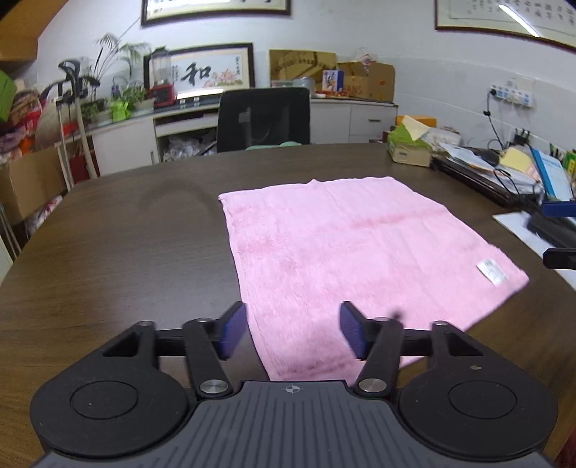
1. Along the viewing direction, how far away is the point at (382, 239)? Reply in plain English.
In this image, the depth of the point at (382, 239) is roughly 0.32 m.
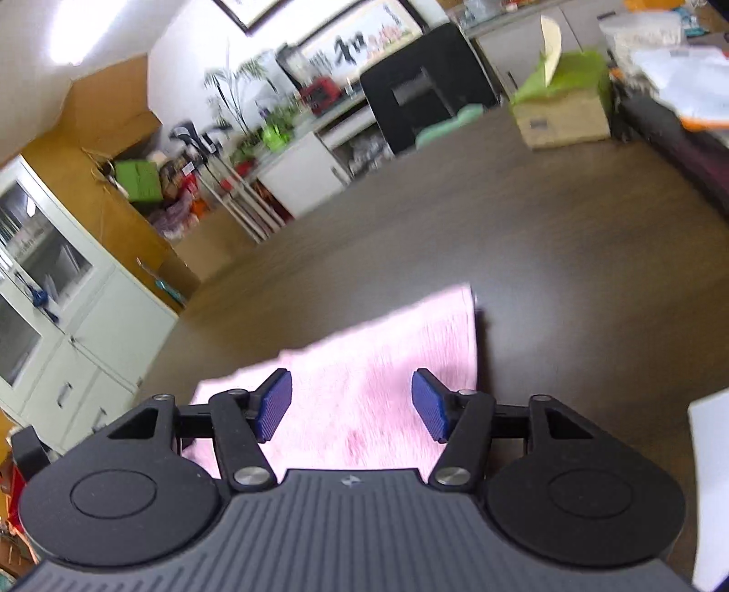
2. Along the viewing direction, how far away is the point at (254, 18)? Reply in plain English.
In this image, the depth of the point at (254, 18) is roughly 1.48 m.
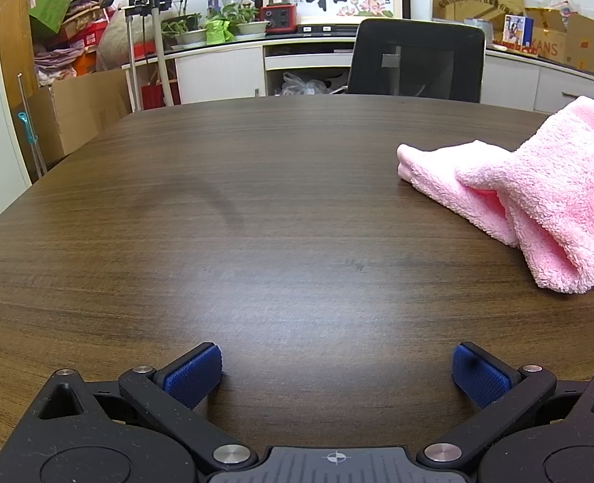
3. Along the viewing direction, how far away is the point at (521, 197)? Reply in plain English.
In this image, the depth of the point at (521, 197) is roughly 0.16 m.
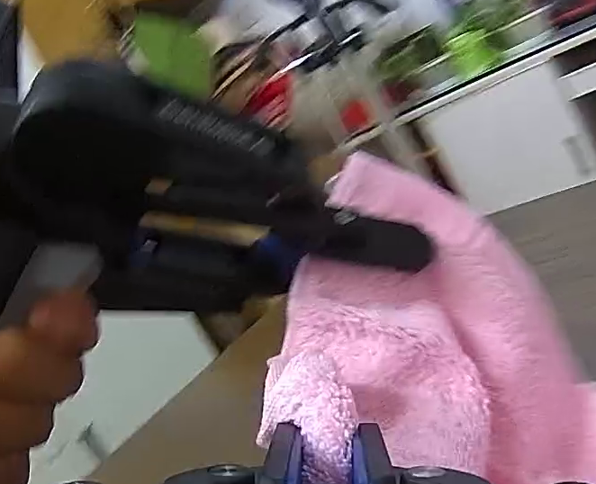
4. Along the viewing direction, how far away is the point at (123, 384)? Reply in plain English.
In this image, the depth of the point at (123, 384) is roughly 1.43 m.
